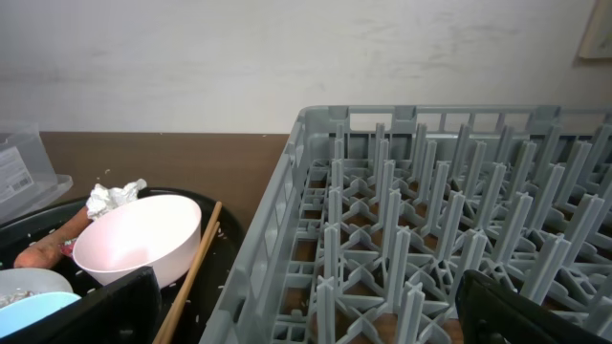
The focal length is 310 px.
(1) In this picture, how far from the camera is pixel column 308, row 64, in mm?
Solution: 581 mm.
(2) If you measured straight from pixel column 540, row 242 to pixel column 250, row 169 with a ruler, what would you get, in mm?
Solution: 404 mm.
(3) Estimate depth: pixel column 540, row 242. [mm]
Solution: 324 mm.
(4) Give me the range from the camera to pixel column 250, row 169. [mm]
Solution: 527 mm.
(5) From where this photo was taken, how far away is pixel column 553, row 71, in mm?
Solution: 528 mm.
